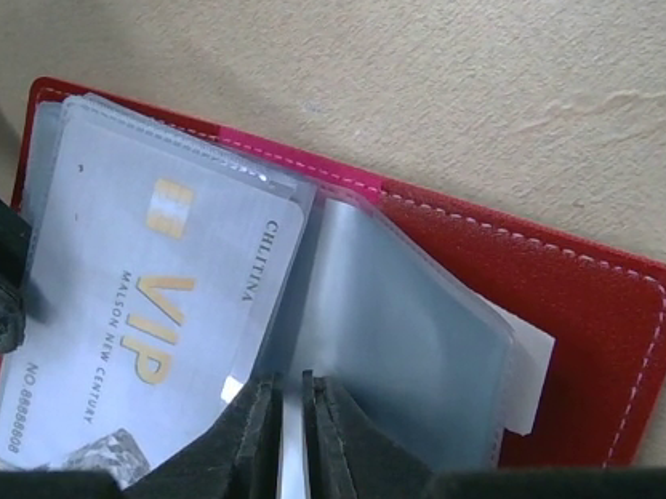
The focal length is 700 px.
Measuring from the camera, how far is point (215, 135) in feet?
0.526

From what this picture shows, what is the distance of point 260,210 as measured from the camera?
14.0 centimetres

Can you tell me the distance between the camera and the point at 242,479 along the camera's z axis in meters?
0.088

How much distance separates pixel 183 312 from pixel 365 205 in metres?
0.045

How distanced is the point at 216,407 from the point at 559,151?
0.286ft

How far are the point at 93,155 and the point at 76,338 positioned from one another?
0.137ft

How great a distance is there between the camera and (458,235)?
0.138 meters

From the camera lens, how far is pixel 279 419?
13.3 centimetres

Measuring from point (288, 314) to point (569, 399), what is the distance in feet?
0.186

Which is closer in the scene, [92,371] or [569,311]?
[569,311]

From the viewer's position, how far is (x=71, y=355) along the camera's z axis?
0.515 feet

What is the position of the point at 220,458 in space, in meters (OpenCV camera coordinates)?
(-0.015, 0.028, 0.093)

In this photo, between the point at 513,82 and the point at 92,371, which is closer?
the point at 513,82

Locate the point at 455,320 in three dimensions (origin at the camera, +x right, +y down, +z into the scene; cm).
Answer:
(2.2, 1.3, 13.0)

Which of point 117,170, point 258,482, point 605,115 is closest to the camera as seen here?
point 258,482

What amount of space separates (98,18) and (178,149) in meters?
0.054

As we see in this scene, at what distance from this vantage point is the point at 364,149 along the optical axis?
0.145m

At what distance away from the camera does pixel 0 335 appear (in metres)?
0.142

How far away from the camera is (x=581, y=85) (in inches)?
4.91

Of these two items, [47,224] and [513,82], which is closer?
[513,82]

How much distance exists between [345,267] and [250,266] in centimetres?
1.9

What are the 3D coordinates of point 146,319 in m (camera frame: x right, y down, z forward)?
(-0.041, 0.015, 0.150)

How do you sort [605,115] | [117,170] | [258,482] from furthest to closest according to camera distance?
[117,170] → [605,115] → [258,482]
